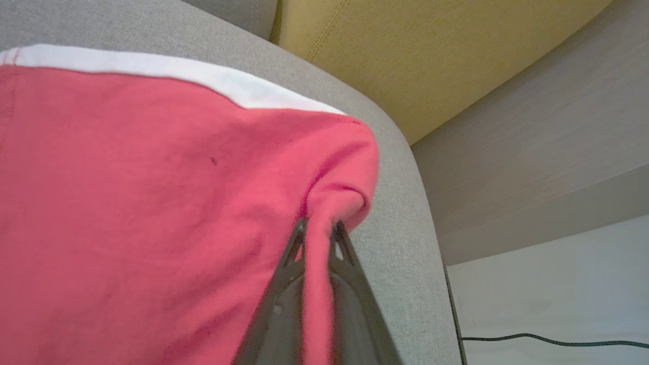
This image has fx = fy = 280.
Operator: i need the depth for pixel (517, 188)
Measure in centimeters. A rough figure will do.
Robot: Roughly 41 centimeters from the viewpoint.
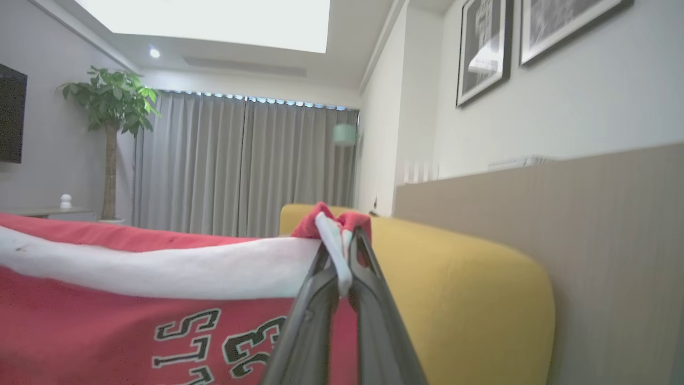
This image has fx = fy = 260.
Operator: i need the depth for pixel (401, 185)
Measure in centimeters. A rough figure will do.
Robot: Roughly 176 centimeters from the viewpoint.
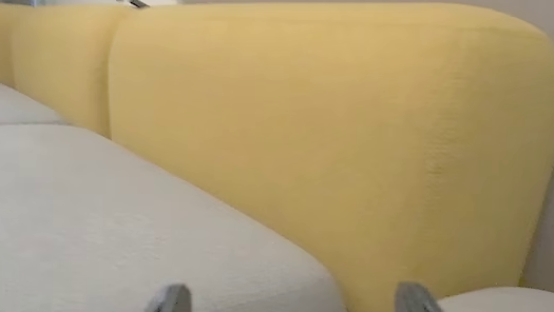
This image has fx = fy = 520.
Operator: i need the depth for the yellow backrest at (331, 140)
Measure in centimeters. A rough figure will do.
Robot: Roughly 77 centimeters from the viewpoint.
